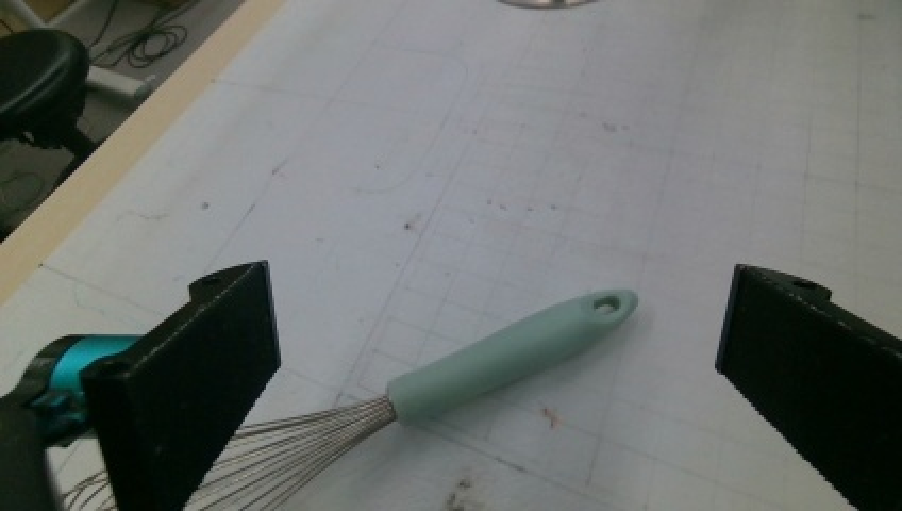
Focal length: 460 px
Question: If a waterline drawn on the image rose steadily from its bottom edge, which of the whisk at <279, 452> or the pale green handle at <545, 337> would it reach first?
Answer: The whisk

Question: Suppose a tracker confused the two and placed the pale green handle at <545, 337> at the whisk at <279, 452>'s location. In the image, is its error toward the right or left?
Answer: Left

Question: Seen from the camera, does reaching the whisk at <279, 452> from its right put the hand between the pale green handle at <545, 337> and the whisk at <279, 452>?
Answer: Yes

